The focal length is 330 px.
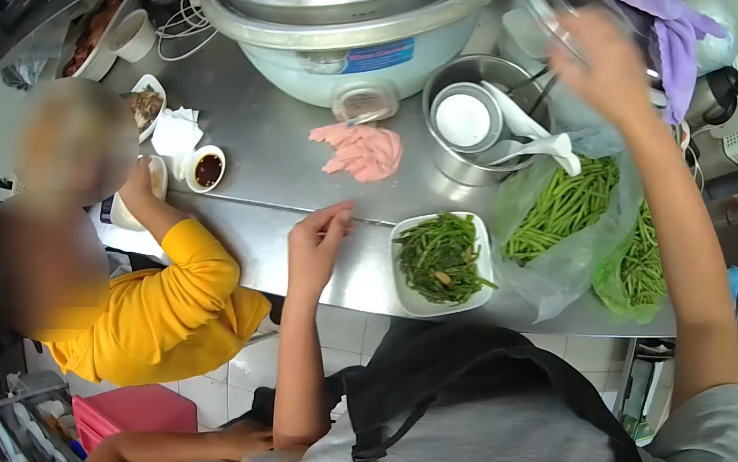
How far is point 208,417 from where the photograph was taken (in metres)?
1.32

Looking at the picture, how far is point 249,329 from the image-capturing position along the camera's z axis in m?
0.79

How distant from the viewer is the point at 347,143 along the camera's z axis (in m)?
0.54

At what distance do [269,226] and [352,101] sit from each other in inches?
10.08

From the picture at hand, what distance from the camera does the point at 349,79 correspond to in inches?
16.53

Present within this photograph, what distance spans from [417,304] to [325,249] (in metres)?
0.19

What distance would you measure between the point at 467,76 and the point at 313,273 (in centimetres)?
42.6

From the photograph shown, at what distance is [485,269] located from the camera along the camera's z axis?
48.3 centimetres

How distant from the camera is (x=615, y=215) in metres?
0.41

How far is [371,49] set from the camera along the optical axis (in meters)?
0.35

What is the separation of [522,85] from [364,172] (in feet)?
0.97

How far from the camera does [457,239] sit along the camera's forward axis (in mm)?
488

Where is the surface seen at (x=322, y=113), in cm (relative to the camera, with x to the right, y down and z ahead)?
(-8.9, -21.3, 57.5)

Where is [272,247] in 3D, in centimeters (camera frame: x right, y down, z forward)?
(-16.8, 2.9, 55.5)

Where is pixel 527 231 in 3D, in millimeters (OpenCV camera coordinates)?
(235, 1, 453)

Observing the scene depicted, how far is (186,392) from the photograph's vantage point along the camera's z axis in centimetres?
131.8
